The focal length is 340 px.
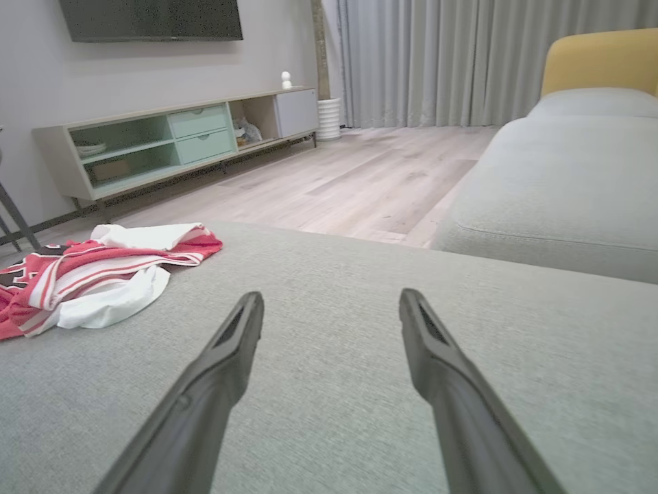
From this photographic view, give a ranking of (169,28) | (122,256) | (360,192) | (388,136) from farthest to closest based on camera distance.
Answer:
(388,136) > (169,28) > (360,192) > (122,256)

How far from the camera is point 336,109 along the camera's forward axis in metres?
3.361

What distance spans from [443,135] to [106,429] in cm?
331.7

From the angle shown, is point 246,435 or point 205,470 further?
point 246,435

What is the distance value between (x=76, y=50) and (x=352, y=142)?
2126 mm

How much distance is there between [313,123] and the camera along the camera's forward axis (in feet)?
10.056

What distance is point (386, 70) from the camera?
363.9 cm

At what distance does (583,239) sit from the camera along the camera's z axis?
1.510 ft

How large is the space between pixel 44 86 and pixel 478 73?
129.46 inches

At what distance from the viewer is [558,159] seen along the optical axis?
27.61 inches

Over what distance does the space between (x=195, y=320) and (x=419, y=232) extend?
44.80 inches

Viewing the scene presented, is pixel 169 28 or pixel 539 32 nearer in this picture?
pixel 169 28

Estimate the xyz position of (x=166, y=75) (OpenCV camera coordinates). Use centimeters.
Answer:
(-107.5, -112.8, 229.2)

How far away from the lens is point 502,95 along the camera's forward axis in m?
3.178

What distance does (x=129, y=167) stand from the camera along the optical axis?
208.2cm

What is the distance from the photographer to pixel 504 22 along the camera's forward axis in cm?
296.4

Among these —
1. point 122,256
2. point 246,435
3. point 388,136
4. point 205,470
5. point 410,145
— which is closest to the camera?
point 205,470

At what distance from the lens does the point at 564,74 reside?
7.409 ft

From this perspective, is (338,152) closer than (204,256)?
No

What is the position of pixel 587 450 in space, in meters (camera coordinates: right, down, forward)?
(0.129, 0.101, 0.157)

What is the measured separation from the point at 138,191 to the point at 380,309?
2.517 metres

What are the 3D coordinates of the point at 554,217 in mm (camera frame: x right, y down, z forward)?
(332, -44, 498)

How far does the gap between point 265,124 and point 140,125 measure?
3.129 ft
